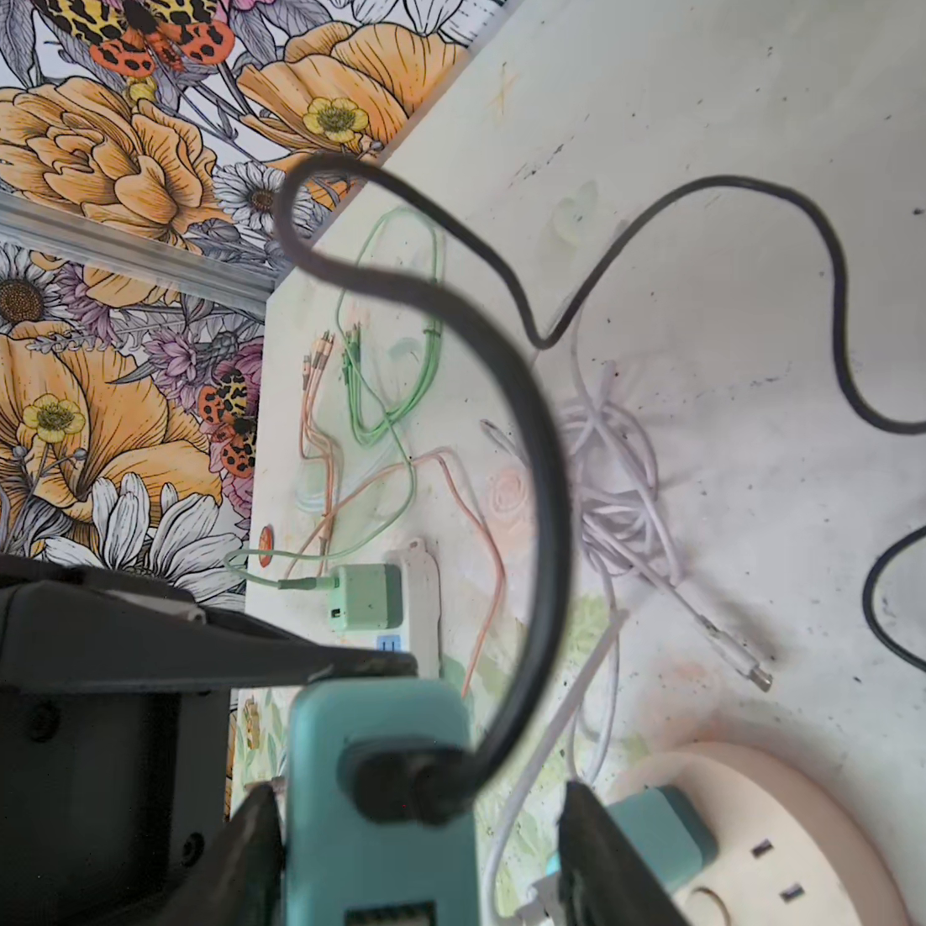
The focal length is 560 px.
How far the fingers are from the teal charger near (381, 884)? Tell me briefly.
Estimated at 1.9 cm.
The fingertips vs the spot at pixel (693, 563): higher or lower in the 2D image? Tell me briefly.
In the 2D image, the fingertips appear lower than the spot at pixel (693, 563).
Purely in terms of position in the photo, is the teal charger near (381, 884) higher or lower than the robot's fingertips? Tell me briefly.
In the photo, the teal charger near (381, 884) appears lower than the robot's fingertips.
